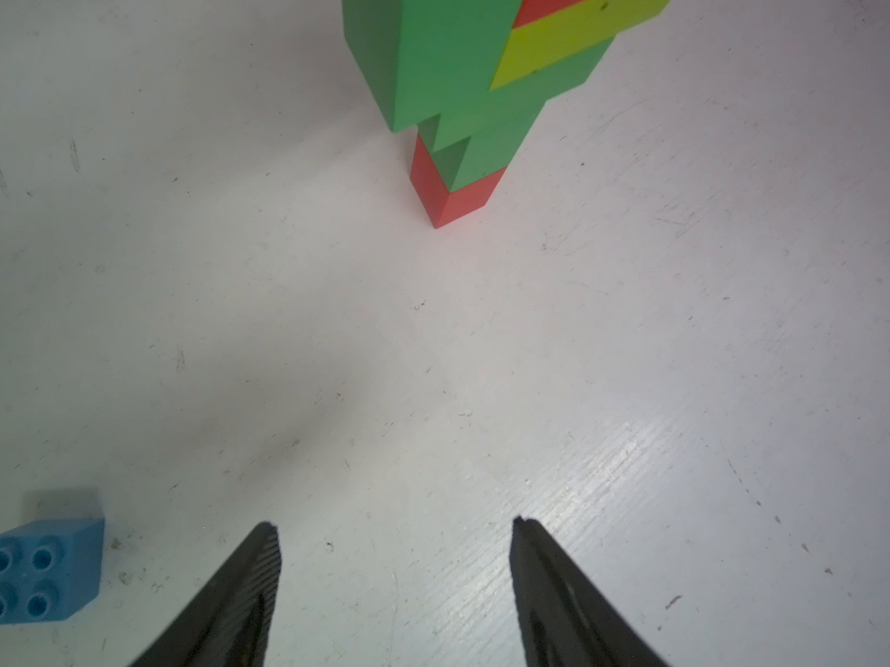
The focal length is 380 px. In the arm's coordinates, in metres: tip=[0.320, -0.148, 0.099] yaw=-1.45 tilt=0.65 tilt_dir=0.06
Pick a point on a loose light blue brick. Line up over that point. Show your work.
Loose light blue brick: at (41, 572)
Going straight down, the gripper lands at: (393, 473)
Gap right in the picture: about -0.140 m
Gap up in the picture: about -0.029 m
Picture right, in the arm's axes = (cos(yaw), sin(yaw)) = (cos(-1.45), sin(-1.45)) = (0.121, -0.993)
Picture up, in the arm's axes = (-sin(yaw), cos(yaw)) = (0.993, 0.121)
Move = gap right * picture right + gap up * picture up = -0.140 * (0.121, -0.993) + (-0.029) * (0.993, 0.121) = (-0.046, 0.136) m
Goal = tip + move = (0.320, -0.148) + (-0.046, 0.136) = (0.274, -0.012) m
Distance to move = sqrt((-0.046)^2 + 0.136^2) = 0.144 m
Lined up to begin with (within 0.02 m)? 0.144 >= 0.02, so no
